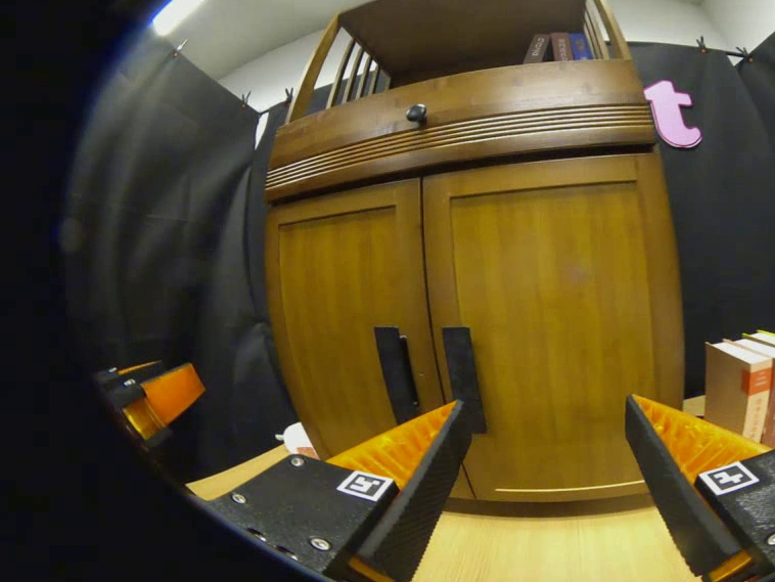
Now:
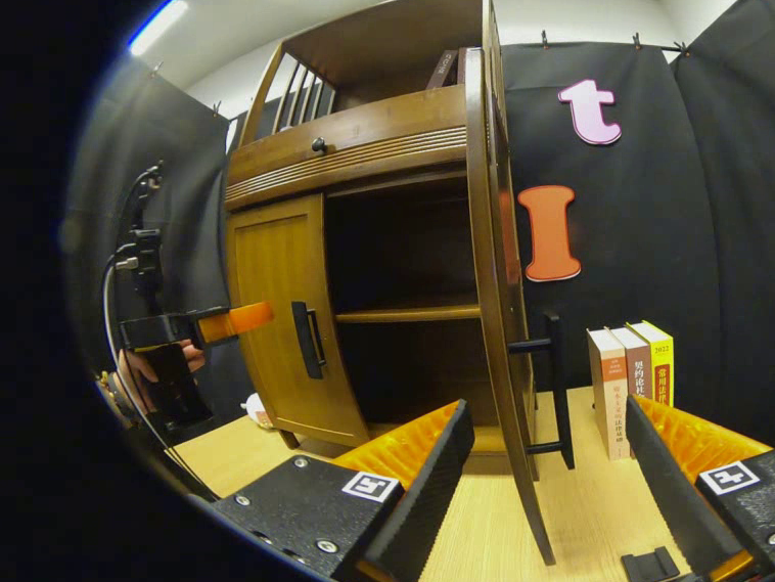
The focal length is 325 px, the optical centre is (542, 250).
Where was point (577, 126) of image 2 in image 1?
[659, 128]
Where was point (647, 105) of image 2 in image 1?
[720, 110]
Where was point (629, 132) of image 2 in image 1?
[707, 136]
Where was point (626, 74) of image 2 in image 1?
[697, 77]
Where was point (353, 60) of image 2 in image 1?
[419, 41]
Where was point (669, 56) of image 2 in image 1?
[733, 61]
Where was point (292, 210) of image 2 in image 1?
[371, 200]
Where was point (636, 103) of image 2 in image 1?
[710, 107]
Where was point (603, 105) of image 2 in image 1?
[682, 108]
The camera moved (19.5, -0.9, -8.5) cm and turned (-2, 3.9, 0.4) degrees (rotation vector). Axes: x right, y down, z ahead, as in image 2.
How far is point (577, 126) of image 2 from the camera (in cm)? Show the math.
Same point in image 1: (659, 128)
Lens distortion: too large to triangulate
Estimated depth ≈ 105.1 cm
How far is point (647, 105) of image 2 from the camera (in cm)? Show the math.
Same point in image 1: (720, 110)
Lens distortion: too large to triangulate
Estimated depth ≈ 106.7 cm
